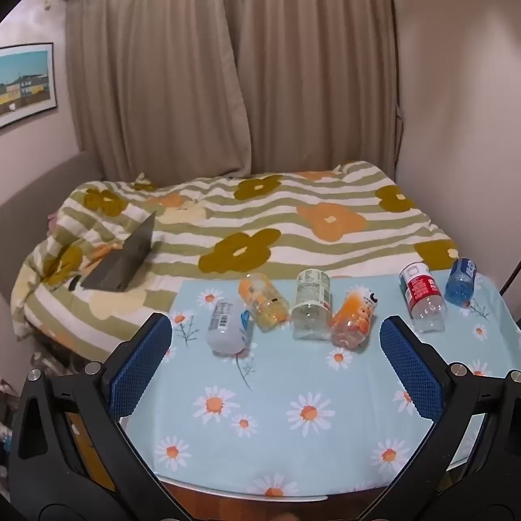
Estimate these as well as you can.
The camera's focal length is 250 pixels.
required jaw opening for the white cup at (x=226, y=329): 56 mm
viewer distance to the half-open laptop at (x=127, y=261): 726 mm
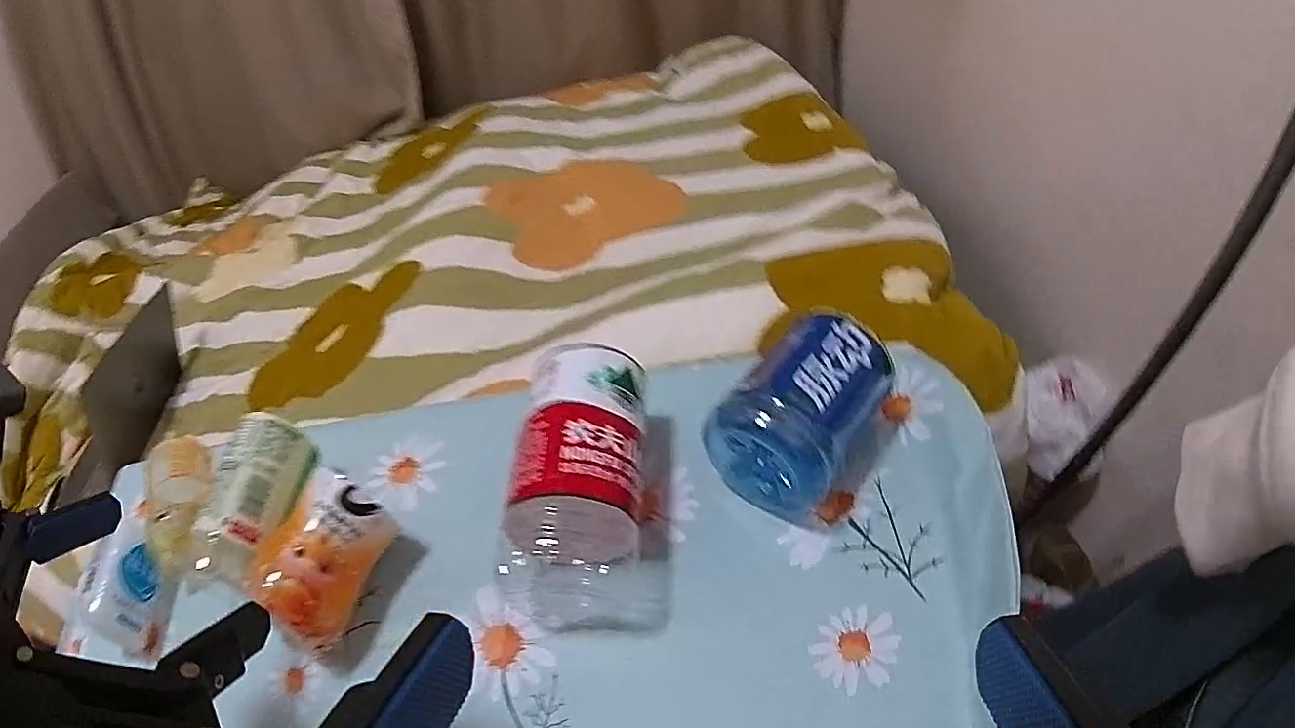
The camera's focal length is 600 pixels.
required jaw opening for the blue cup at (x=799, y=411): 104 mm
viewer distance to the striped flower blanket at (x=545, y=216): 796 mm
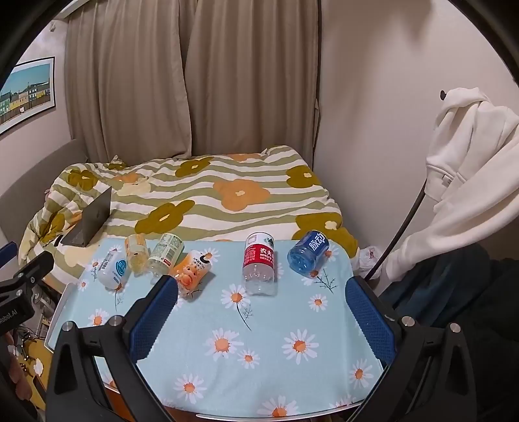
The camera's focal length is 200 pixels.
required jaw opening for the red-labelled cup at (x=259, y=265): 63 mm
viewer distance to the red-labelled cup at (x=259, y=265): 373 mm
